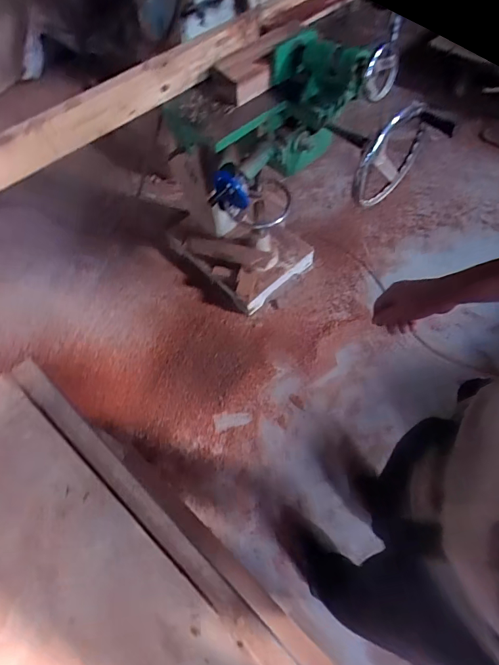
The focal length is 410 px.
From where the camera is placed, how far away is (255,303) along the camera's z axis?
155.6 cm

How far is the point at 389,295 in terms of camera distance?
652 mm

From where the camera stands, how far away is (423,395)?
57.81 inches

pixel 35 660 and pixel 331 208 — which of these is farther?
pixel 331 208

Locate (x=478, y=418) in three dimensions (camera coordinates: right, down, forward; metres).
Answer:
(0.210, 0.079, 0.381)

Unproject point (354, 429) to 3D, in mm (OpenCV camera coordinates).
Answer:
(350, 326, 1386)

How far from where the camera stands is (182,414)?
4.680 feet

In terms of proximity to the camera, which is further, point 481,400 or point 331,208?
point 331,208

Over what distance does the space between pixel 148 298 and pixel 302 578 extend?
1.120 metres

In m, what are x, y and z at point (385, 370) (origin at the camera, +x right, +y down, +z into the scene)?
(0.487, 0.136, 1.489)

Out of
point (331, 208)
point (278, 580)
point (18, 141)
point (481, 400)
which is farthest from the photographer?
point (331, 208)

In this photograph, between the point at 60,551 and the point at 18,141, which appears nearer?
the point at 60,551

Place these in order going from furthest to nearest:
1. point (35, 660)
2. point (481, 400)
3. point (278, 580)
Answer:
1. point (278, 580)
2. point (35, 660)
3. point (481, 400)

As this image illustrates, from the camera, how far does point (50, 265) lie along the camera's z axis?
1.711 meters

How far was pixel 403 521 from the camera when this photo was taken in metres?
1.177

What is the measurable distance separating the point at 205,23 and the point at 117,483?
1086 mm

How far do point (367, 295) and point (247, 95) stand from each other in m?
0.944

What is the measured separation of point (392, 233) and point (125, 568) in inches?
61.66

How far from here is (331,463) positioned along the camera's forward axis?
1334 millimetres

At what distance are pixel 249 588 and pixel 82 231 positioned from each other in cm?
150.5

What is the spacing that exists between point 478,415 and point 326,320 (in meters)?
1.202

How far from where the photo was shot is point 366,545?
1.168 meters

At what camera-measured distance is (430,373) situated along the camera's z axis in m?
1.481
